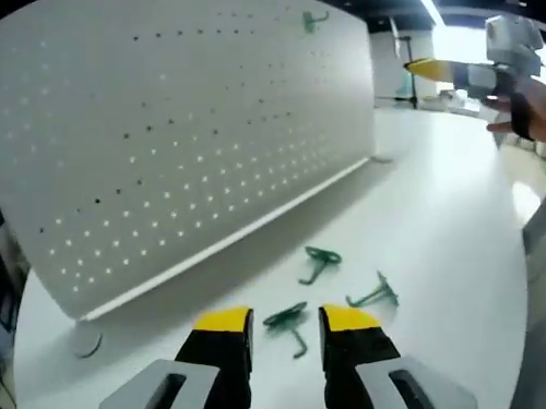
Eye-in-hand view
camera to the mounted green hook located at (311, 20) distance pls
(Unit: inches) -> 12.0 in
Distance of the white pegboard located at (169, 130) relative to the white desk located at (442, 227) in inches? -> 14.7 in
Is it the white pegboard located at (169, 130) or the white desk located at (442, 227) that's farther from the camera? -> The white desk
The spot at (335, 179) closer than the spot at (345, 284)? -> No
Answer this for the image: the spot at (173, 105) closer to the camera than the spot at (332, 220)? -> Yes
